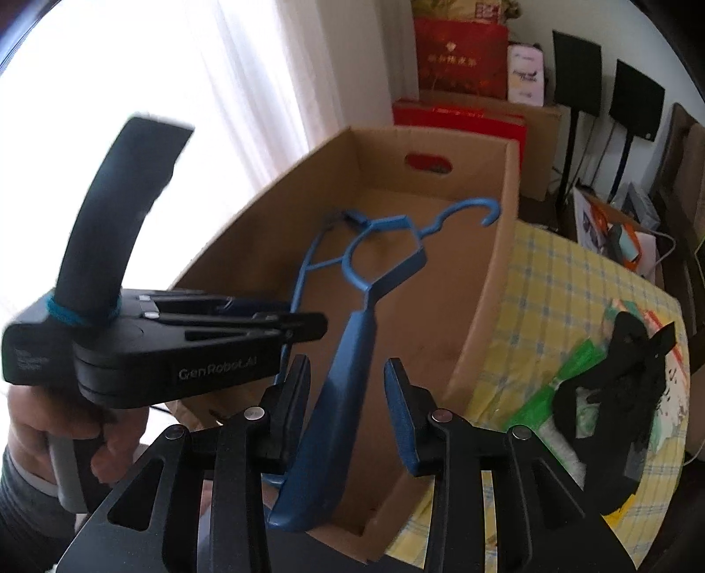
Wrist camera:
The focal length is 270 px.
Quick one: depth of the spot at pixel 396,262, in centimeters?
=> 29.9
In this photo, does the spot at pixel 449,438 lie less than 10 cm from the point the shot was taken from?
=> yes
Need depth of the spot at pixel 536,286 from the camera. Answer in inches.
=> 9.8
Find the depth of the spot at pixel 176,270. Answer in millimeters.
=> 410
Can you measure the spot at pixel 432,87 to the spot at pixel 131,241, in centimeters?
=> 71.5
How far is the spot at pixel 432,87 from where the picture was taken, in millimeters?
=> 503
